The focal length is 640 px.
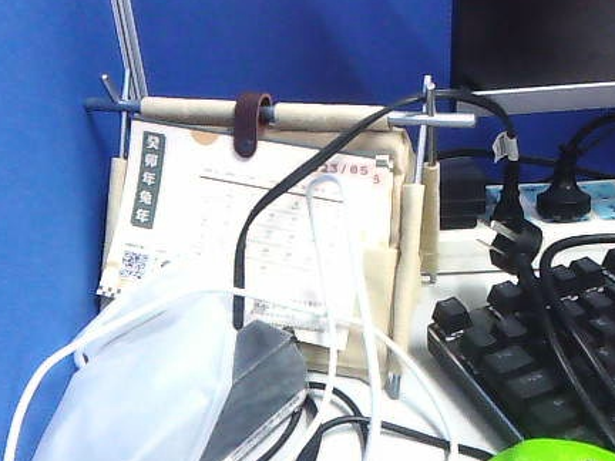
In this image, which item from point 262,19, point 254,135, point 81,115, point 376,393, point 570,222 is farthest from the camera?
point 262,19

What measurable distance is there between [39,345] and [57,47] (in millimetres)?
171

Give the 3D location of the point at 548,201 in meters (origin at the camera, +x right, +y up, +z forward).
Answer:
(0.179, 0.022, 0.472)

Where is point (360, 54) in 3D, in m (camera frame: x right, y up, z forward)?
(0.043, 0.143, 0.522)

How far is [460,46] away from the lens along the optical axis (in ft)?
1.257

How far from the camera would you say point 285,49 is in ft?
1.710

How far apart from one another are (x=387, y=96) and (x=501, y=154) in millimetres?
135

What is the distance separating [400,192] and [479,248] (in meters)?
0.140

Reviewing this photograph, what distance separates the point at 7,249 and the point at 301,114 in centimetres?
16.6

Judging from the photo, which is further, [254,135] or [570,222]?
[570,222]

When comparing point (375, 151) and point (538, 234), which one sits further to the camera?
point (538, 234)

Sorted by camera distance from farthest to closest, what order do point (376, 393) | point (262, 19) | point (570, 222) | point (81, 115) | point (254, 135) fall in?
point (262, 19) > point (570, 222) > point (81, 115) > point (254, 135) > point (376, 393)

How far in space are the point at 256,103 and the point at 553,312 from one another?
0.200 m

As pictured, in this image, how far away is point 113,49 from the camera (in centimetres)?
48.8

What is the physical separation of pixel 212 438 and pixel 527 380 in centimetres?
15.3

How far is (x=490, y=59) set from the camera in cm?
38.6

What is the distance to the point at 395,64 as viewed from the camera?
1.722 ft

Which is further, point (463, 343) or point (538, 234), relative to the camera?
point (538, 234)

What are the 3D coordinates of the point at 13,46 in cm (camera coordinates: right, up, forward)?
(-14.4, 9.0, 32.4)

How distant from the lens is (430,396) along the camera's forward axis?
337 millimetres

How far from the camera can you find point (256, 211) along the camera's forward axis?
13.58 inches

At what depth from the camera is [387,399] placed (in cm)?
35.9

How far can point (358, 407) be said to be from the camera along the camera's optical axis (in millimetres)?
347
